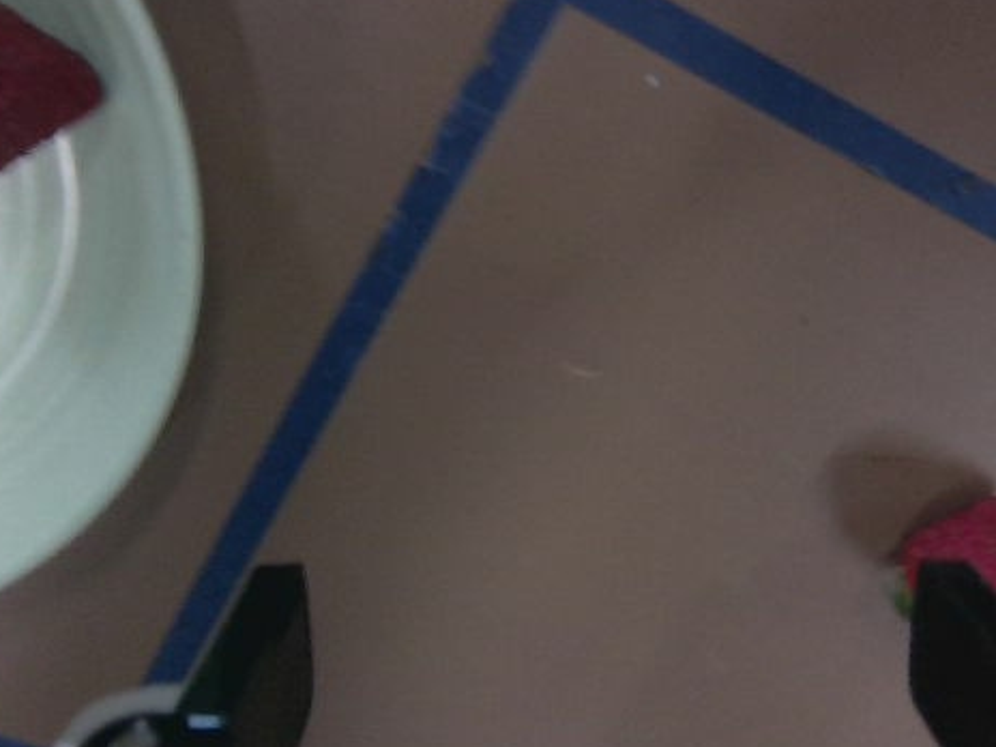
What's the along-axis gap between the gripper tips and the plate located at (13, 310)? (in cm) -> 5
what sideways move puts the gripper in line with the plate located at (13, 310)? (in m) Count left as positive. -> 0.12
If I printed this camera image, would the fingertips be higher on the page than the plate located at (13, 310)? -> no
